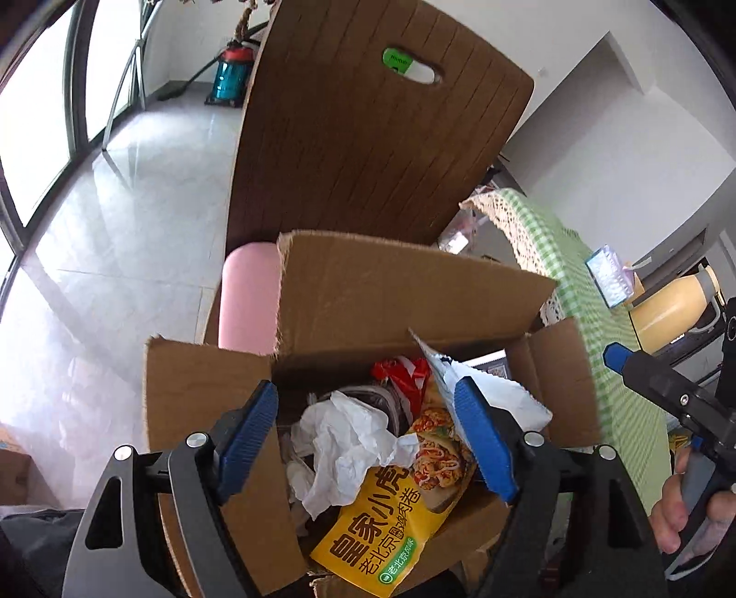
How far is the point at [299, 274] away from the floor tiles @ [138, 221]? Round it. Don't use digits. one hundred twelve centimetres
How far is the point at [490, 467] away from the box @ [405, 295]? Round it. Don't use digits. thirteen centimetres
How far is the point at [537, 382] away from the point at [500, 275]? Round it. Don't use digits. sixteen centimetres
